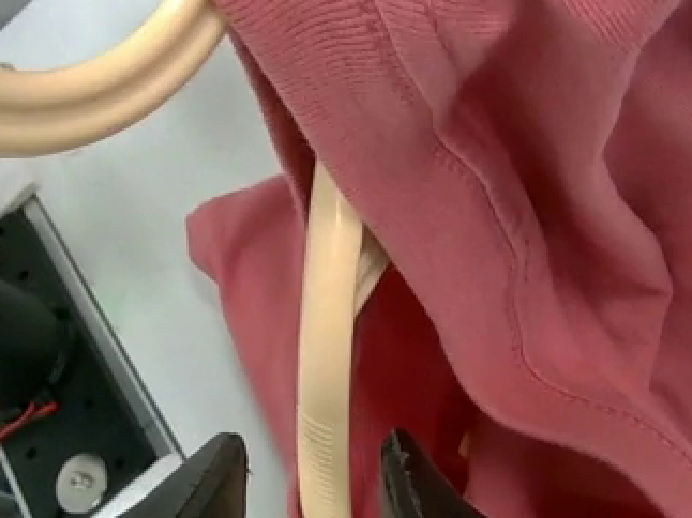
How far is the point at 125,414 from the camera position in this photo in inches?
16.20

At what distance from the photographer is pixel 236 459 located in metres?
0.137

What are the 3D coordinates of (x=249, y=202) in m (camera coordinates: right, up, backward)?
(-0.043, 0.025, -0.384)

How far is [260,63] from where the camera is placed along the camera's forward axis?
11.4cm

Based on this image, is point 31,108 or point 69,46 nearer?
point 31,108

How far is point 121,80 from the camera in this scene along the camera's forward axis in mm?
106

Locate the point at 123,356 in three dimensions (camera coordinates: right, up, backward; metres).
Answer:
(-0.115, -0.050, -0.433)

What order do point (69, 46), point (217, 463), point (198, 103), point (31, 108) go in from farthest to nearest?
point (69, 46) → point (198, 103) → point (217, 463) → point (31, 108)

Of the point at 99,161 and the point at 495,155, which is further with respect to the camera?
the point at 99,161

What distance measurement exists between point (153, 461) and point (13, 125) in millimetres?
322

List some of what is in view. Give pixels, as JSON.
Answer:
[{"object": "stiff hanger", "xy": [320, 313]}]

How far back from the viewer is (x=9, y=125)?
10.0cm

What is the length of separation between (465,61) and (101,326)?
1.196 feet

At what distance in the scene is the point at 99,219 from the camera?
481 mm

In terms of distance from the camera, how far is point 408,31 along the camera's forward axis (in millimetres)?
113

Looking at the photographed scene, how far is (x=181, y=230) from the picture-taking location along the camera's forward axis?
45.4 cm

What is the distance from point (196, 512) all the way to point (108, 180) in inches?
16.38

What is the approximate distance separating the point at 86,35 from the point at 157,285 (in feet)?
0.679
